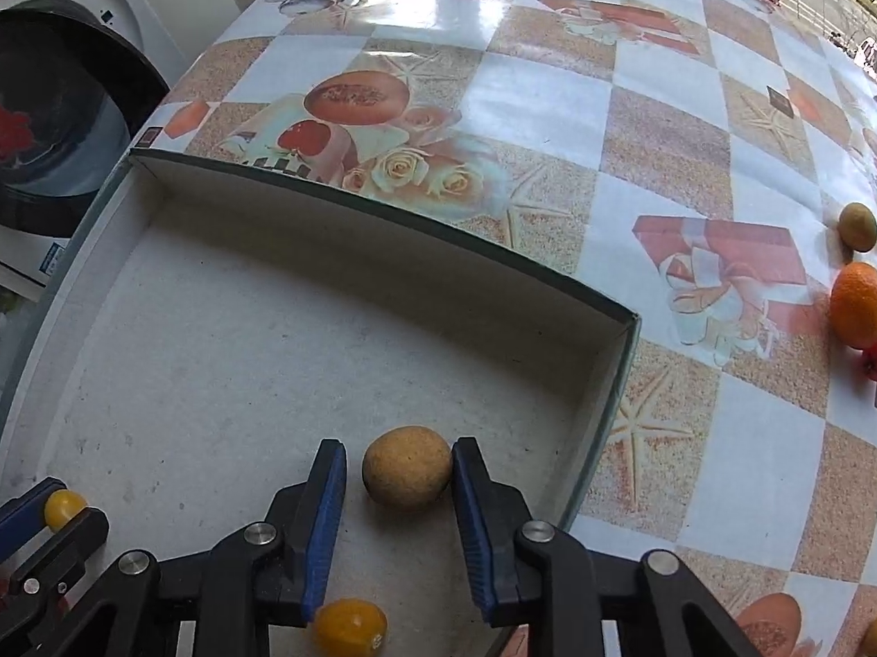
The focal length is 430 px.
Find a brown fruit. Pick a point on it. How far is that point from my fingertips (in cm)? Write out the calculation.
Where the fingertips would meet: pixel (399, 463), depth: about 12.9 cm
Brown fruit: pixel (407, 465), depth: about 10.9 cm
Ahead = object depth - fingertip depth = 10.9 - 12.9 = -2.0 cm
Right of the fingertips: about 0.2 cm
Down from the fingertips: about -0.5 cm
Straight-line distance = sqrt(ahead^2 + right^2 + down^2) = sqrt((-2.0)^2 + 0.2^2 + (-0.5)^2) = 2.1 cm
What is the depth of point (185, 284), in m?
0.162
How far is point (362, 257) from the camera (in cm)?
14.4
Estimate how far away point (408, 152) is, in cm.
16.6
